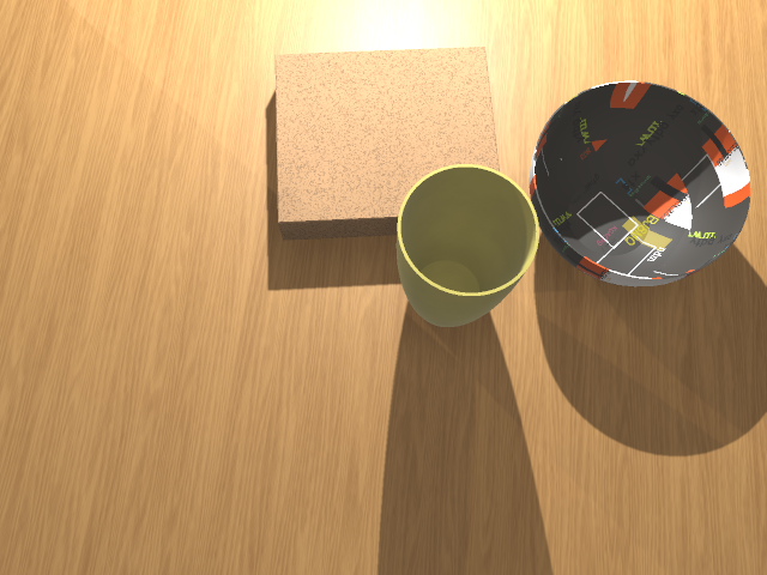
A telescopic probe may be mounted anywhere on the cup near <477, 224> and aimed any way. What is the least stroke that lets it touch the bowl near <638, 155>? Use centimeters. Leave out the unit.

3.0

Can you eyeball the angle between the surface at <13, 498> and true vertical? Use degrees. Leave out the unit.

90

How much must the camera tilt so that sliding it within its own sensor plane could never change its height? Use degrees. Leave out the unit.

17

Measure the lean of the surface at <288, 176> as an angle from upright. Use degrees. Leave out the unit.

90

